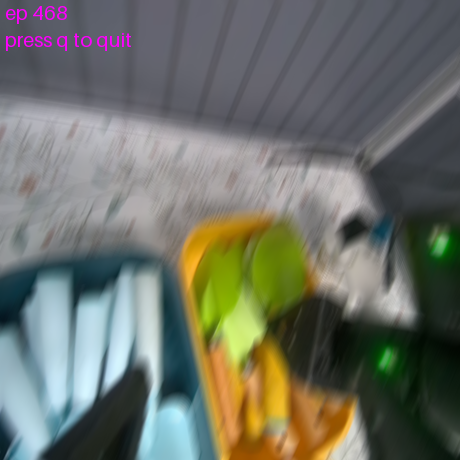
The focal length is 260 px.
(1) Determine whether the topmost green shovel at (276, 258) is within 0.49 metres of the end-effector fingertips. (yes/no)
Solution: Yes
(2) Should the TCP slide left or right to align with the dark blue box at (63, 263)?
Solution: left
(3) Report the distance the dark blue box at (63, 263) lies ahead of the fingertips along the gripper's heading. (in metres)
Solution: 0.128
